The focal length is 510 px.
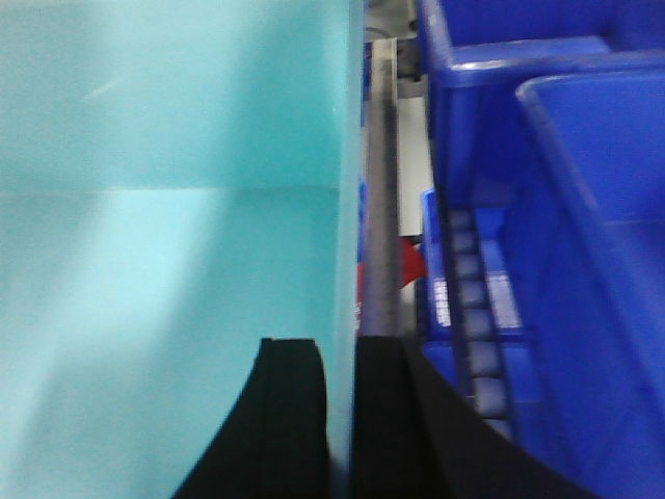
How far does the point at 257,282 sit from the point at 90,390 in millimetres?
72

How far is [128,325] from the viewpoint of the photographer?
20.3 cm

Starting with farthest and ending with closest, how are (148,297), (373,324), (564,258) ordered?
(373,324), (564,258), (148,297)

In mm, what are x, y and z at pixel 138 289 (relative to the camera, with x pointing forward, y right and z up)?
(211, -79, -23)

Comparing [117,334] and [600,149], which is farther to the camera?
[600,149]

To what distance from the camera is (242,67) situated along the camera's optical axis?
18.2cm

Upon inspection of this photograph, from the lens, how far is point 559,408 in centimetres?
38.2

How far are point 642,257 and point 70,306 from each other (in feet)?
1.60

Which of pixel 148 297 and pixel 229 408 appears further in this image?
pixel 148 297

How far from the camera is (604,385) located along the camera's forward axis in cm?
29.9

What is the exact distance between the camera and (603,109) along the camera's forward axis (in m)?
0.44

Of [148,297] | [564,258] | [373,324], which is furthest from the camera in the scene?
[373,324]

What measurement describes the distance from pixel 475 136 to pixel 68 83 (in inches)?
15.82

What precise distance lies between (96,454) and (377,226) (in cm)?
40.4

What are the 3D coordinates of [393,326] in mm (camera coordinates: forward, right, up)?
(445, 53, -81)

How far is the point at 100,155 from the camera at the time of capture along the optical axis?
0.740 ft

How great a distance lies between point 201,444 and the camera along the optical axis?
176 millimetres

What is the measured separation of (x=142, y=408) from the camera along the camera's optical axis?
18.5 centimetres

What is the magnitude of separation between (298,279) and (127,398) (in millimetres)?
76

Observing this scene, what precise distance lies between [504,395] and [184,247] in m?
0.31

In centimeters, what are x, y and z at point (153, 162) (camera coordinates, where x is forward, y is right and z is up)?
(22.6, -7.8, 3.1)

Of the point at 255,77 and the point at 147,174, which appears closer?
the point at 255,77

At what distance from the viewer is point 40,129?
21.6 centimetres
